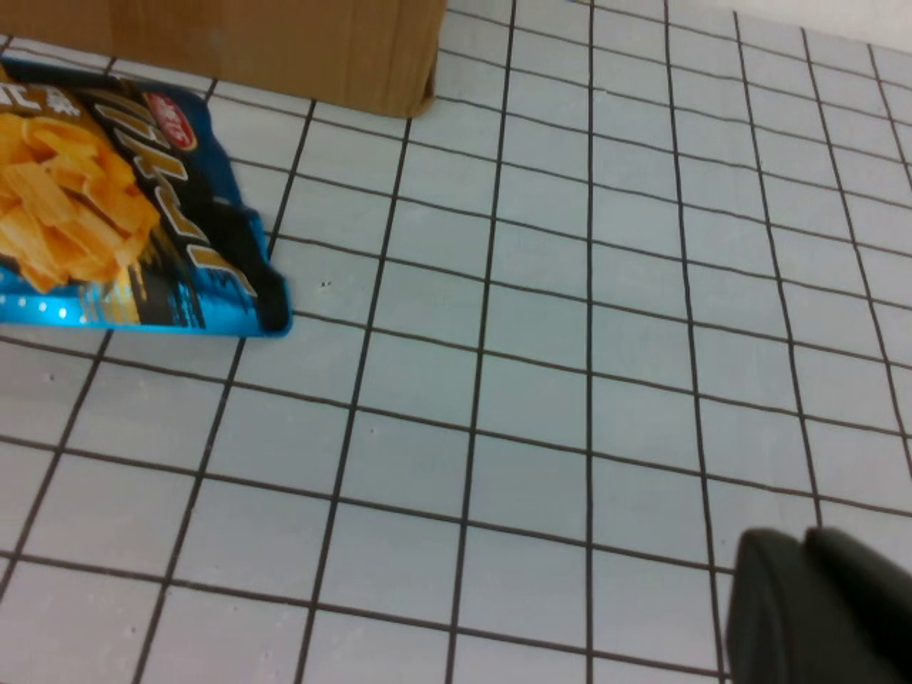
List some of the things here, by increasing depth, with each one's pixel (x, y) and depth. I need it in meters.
- blue snack bag: [121, 205], 0.319 m
- brown cardboard box: [374, 56], 0.403 m

